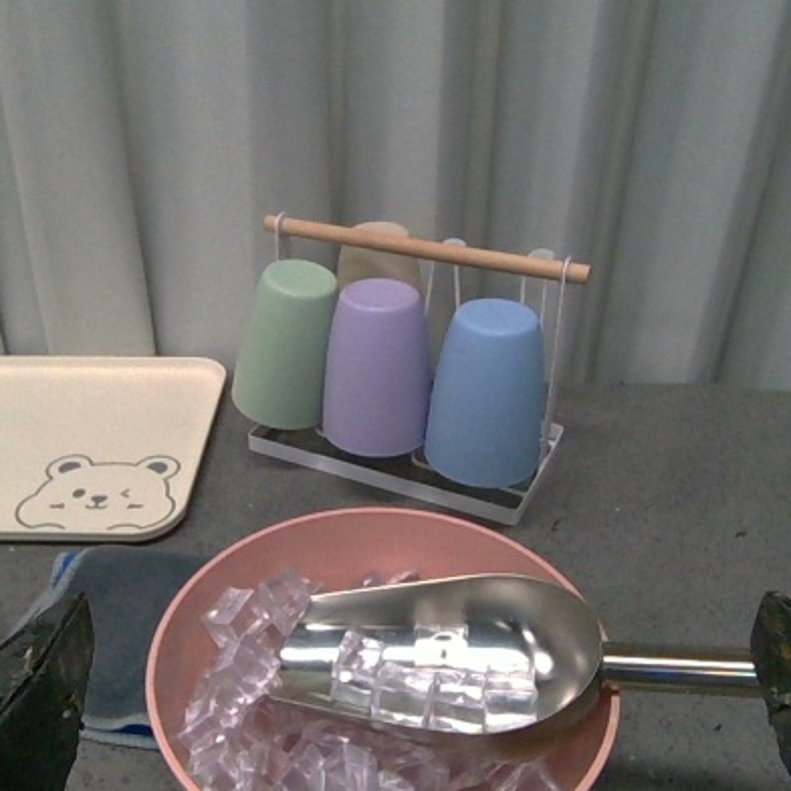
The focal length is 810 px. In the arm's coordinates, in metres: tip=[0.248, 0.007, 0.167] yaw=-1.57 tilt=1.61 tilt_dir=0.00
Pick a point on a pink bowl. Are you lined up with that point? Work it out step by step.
Pink bowl: at (335, 547)
Where the gripper would land if lowered straight down: below the picture
Error right in the picture ~ -0.016 m
Error up in the picture ~ 0.275 m
Picture right, in the arm's axes = (cos(yaw), sin(yaw)) = (cos(-1.57), sin(-1.57)) = (0.001, -1.000)
Picture up, in the arm's axes = (-sin(yaw), cos(yaw)) = (1.000, 0.001)
Move = error right * picture right + error up * picture up = -0.016 * (0.001, -1.000) + 0.275 * (1.000, 0.001) = (0.275, 0.016) m
Target = tip + move = (0.248, 0.007) + (0.275, 0.016) = (0.523, 0.023) m
Length of the move = sqrt(0.275**2 + 0.016**2) = 0.275 m
Lined up (within 0.02 m)? 0.275 >= 0.02, so no
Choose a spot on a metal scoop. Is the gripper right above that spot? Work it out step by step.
Metal scoop: at (489, 622)
Where the gripper would land if lowered straight down: below the picture
Error right in the picture ~ 0.053 m
Error up in the picture ~ 0.202 m
Picture right, in the arm's axes = (cos(yaw), sin(yaw)) = (cos(-1.57), sin(-1.57)) = (0.001, -1.000)
Picture up, in the arm's axes = (-sin(yaw), cos(yaw)) = (1.000, 0.001)
Move = error right * picture right + error up * picture up = 0.053 * (0.001, -1.000) + 0.202 * (1.000, 0.001) = (0.202, -0.053) m
Target = tip + move = (0.248, 0.007) + (0.202, -0.053) = (0.450, -0.046) m
Length of the move = sqrt(0.202**2 + (-0.053)**2) = 0.209 m
Lined up (within 0.02 m)? 0.209 >= 0.02, so no
